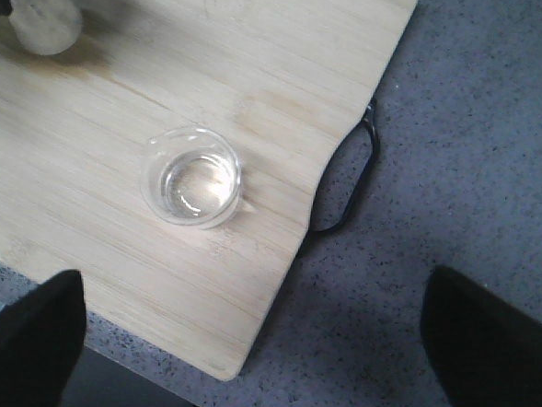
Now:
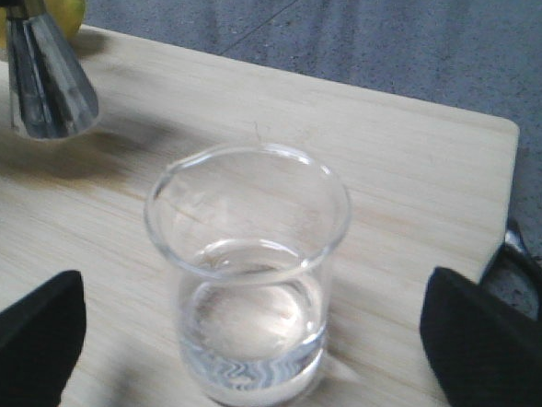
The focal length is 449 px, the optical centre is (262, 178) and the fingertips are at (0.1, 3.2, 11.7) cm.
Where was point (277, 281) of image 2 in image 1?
[216, 160]
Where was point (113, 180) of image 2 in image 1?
[101, 68]
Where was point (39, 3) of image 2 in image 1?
out of view
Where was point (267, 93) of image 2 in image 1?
out of view
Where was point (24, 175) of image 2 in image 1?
[32, 61]
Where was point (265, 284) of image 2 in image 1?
[209, 164]
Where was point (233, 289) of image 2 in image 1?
[192, 167]
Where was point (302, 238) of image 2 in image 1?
[238, 120]
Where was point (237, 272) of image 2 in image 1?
[193, 159]
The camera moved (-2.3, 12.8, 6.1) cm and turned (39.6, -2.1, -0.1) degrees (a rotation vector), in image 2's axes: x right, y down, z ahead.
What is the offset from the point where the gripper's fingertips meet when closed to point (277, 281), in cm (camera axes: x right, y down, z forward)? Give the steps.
Same point in image 1: (216, 160)
Lens distortion: small
With the camera's turn undone = (216, 160) rotated by (-39.6, 2.1, 0.1) degrees = (223, 519)
Disparity in y = 519 − 281 = 238 px
Pixels from centre = 519 − 178 = 341 px
Depth = (focal length × move down − pixels from centre × move ahead) / disparity = (449 × 12.8 − 341 × 6.1) / 238 = (5747.2 − 2080.1) / 238 = 3667.1 / 238 = 15.4 cm
Right of the camera = (x − centre x) × depth / focal length = (277 − 262) × 15.4 / 449 = 0.5 cm
Down from the camera = (y − centre y) × depth / focal length = (281 − 178) × 15.4 / 449 = 3.5 cm
Offset = (right, down, depth) − fingertips = (0.5, 3.5, 15.4) − (0.1, 3.2, 11.7) = (0.4, 0.3, 3.7) cm
Between the fingers? no
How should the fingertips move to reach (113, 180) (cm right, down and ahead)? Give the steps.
Same point in image 1: (101, 68)
Lens distortion: small
With the camera's turn undone = (101, 68) rotated by (-39.6, 2.1, 0.1) degrees = (108, 394)
Disparity in y = 394 − 180 = 214 px
Pixels from centre = 394 − 178 = 216 px
Depth = (focal length × move down − pixels from centre × move ahead) / disparity = (449 × 12.8 − 216 × 6.1) / 214 = (5747.2 − 1317.6) / 214 = 4429.6 / 214 = 20.7 cm
Right of the camera = (x − centre x) × depth / focal length = (113 − 262) × 20.7 / 449 = -6.9 cm
Down from the camera = (y − centre y) × depth / focal length = (180 − 178) × 20.7 / 449 = 0.1 cm
Offset = (right, down, depth) − fingertips = (-6.9, 0.1, 20.7) − (0.1, 3.2, 11.7) = (-7.0, -3.1, 9.0) cm
Between the fingers? no
